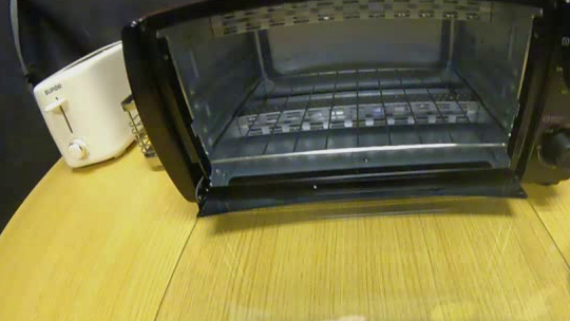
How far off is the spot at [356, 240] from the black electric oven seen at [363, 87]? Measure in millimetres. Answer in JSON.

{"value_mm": 214}

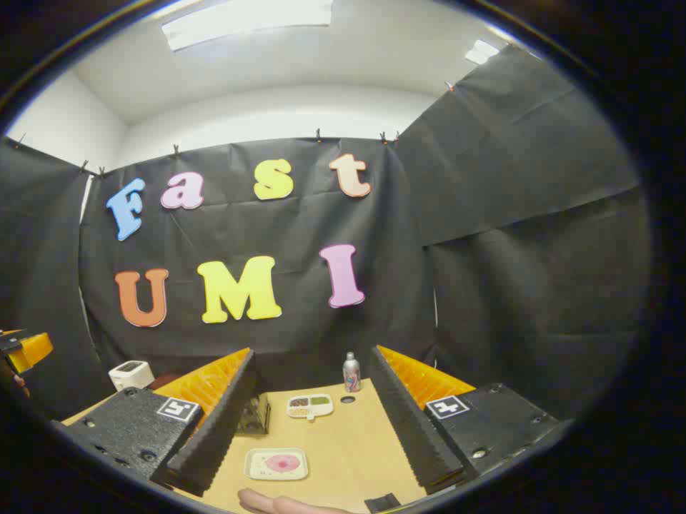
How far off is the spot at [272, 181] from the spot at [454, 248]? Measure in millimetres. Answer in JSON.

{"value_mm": 826}

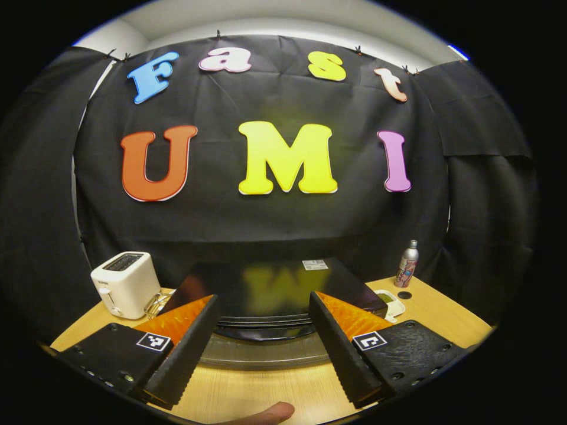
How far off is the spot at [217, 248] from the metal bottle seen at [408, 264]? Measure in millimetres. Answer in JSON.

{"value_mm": 604}

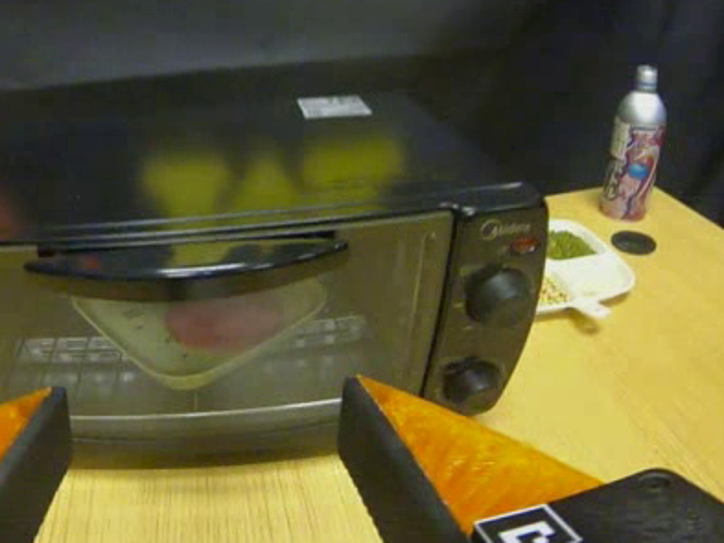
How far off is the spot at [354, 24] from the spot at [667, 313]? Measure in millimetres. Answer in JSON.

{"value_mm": 458}

